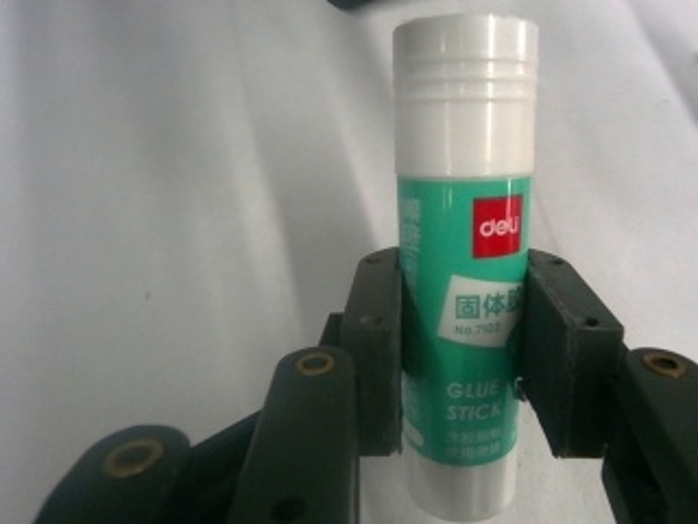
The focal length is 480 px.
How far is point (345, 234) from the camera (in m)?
0.149
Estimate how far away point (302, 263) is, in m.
0.142
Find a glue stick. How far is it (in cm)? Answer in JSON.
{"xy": [465, 55], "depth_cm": 7.5}
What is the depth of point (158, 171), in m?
0.141
